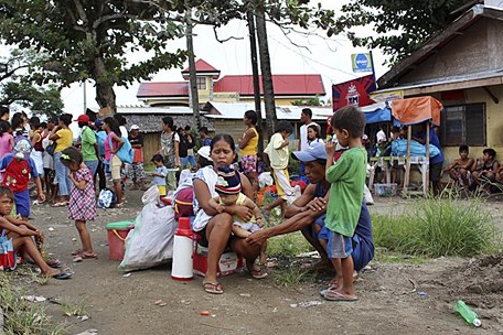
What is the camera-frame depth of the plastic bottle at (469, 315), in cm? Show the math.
Edge pixels: (456, 302), (480, 326)
True span parallel to the image plane ≈ 25.3 cm
Span in the image = √((480 − 456)² + (326 − 302)²) = 34 px
Focal length ≈ 590 px
Depth = focal length × true span ÷ span in the image = 590 × 25.3 ÷ 34 = 439.0 cm
